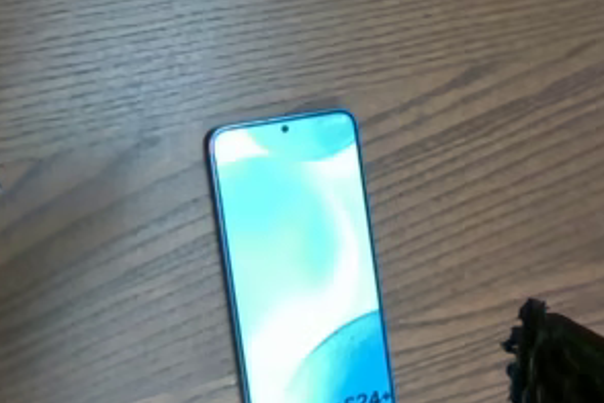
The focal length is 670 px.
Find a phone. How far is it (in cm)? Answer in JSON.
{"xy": [287, 158], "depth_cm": 31.6}
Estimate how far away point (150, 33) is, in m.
0.311
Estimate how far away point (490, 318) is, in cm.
35.2
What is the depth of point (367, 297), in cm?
32.4
